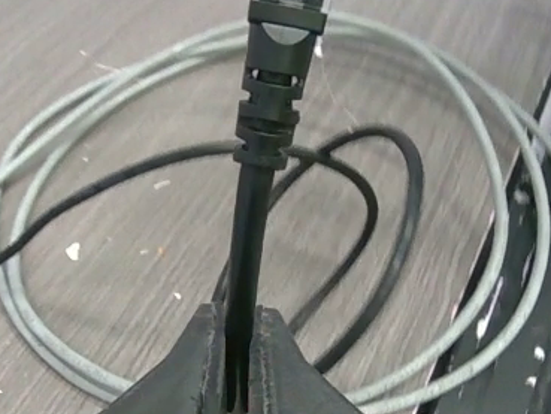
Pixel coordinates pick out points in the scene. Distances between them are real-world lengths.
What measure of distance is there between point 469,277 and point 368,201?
69 mm

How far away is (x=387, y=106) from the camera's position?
42.5cm

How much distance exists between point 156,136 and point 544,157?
23.4 cm

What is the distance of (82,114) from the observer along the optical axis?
400 mm

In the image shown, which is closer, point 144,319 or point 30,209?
point 144,319

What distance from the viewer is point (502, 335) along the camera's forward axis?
1.016ft

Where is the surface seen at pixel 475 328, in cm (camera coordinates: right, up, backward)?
(9.8, -6.0, -31.9)

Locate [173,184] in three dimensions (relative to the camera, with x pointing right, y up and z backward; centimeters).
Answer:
(-5.9, 1.3, -37.1)

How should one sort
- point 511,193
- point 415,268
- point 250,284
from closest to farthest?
point 250,284 < point 415,268 < point 511,193

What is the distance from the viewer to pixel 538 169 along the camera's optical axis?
0.375 m

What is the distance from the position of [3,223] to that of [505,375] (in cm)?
26.9

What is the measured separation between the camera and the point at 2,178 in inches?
14.02

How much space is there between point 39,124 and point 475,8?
33.2cm

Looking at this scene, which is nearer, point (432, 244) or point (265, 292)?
point (265, 292)

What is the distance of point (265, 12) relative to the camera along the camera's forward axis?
0.095 meters

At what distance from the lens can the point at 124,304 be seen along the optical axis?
317 millimetres

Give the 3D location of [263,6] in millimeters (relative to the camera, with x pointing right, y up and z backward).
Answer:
(-2, 29, -94)

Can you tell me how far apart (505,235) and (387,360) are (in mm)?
100

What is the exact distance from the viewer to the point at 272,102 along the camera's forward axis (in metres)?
0.098

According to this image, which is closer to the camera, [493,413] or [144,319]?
[493,413]

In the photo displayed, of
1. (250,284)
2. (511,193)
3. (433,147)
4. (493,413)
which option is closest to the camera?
(250,284)

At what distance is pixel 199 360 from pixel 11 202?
0.287m

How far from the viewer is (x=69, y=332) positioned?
30.6cm
